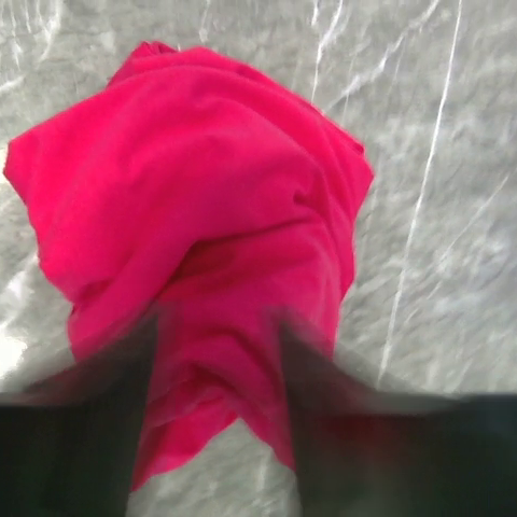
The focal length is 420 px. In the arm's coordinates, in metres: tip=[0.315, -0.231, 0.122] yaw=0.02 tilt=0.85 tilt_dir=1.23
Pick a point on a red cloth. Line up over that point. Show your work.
Red cloth: pixel (194, 191)
Spot straight below the gripper: (183, 289)
Offset right in the picture ≈ 0.005 m
Offset up in the picture ≈ 0.045 m
Picture right, in the arm's axes = (cos(yaw), sin(yaw)) = (cos(0.02), sin(0.02)) = (1.000, 0.020)
Picture up, in the arm's axes = (-sin(yaw), cos(yaw)) = (-0.020, 1.000)
Move = offset right × picture right + offset up × picture up = 0.005 × (1.000, 0.020) + 0.045 × (-0.020, 1.000) = (0.004, 0.045) m
Target = tip + move = (0.315, -0.231) + (0.004, 0.045) = (0.319, -0.186) m
Length of the move = √(0.004² + 0.045²) = 0.045 m
Lined up already (within 0.02 m)? 0.045 ≥ 0.02, so no
